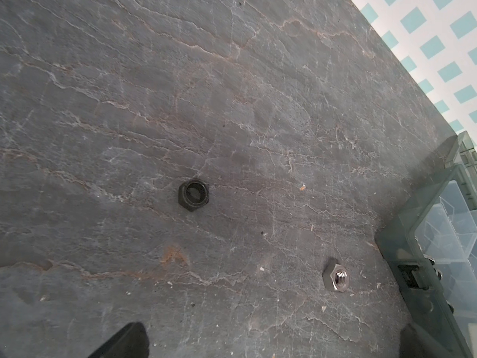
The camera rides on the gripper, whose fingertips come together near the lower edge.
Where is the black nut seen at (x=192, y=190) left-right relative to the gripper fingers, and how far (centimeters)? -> Left: 6 cm
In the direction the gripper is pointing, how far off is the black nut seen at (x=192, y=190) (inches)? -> Roughly 5 in
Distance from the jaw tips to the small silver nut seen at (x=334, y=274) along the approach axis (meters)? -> Roughly 0.13 m
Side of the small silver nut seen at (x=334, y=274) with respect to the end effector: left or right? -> Right
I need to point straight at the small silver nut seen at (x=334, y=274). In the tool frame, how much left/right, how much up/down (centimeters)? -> Right: 6 cm, then down: 9 cm
